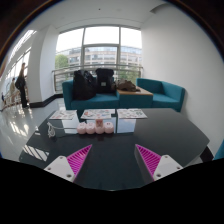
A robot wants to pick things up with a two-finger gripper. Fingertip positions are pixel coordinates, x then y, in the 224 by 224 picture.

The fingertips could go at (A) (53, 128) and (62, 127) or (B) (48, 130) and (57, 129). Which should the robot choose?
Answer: B

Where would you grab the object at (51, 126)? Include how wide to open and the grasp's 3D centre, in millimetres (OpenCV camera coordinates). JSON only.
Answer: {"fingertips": [[47, 130], [56, 128]], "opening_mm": 69, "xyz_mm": [-361, 108, 425]}

